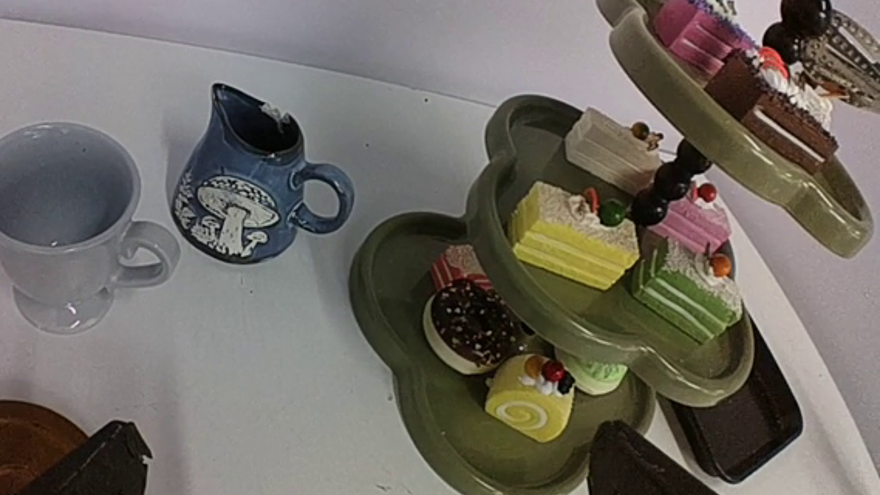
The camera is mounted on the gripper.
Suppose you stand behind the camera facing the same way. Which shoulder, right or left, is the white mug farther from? right
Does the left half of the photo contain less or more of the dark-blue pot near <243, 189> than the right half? more
